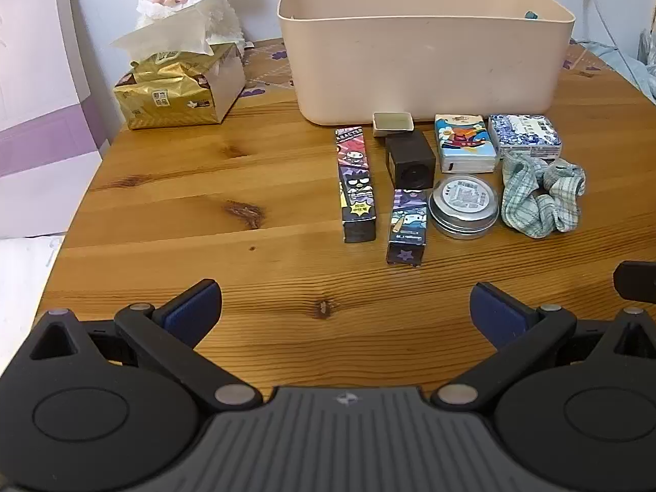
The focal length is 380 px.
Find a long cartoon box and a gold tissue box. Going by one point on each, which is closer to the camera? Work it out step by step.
Long cartoon box: at (355, 182), depth ≈ 28.2 cm
Gold tissue box: at (179, 90), depth ≈ 37.5 cm
Comparison: 28.2 < 37.5
Closer: long cartoon box
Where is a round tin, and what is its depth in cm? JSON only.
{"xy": [464, 205], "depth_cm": 26.3}
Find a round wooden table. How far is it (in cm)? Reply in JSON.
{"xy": [194, 187], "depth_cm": 33.0}
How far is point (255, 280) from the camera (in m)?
0.253
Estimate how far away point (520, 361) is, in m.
0.068
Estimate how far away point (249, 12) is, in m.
0.559
